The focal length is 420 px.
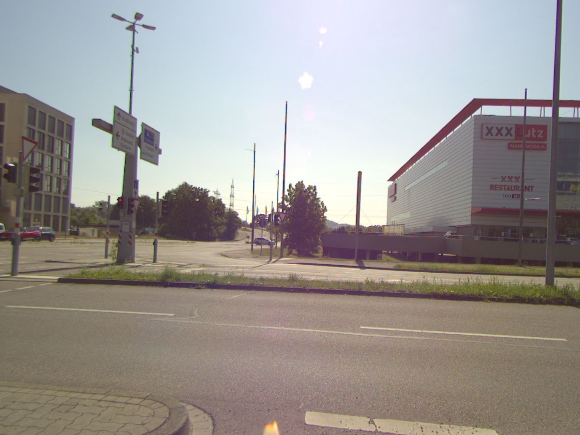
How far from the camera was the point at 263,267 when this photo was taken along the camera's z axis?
1885 centimetres

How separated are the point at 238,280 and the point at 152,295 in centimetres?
248

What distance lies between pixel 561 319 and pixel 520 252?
27.6 meters

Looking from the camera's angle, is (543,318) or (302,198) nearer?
(543,318)

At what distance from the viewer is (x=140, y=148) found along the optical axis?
21.1 meters

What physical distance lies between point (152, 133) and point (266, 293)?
15416 millimetres

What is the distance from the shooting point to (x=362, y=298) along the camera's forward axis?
29.9 ft

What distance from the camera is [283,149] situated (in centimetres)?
3173

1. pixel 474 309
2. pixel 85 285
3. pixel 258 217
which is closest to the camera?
pixel 474 309

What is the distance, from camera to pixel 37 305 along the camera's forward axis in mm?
7381

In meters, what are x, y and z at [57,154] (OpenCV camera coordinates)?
(-44.52, -11.54, 80.71)

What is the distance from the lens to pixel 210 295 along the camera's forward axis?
29.8 feet

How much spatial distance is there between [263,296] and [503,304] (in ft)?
17.0

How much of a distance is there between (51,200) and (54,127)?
13.1 metres

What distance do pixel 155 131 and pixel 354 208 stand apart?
45.6 feet

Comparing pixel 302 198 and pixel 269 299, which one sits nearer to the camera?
pixel 269 299

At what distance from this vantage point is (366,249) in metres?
38.9

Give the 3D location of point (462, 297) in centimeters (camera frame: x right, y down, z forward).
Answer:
(409, 182, 971)

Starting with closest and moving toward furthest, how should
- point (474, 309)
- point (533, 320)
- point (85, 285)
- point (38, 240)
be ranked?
1. point (533, 320)
2. point (474, 309)
3. point (85, 285)
4. point (38, 240)

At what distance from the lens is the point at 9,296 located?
8303 millimetres

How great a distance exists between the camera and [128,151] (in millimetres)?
19832

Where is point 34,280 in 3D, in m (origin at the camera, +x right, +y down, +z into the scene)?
(-6.58, 1.58, 10.82)

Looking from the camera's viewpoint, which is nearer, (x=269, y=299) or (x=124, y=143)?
(x=269, y=299)
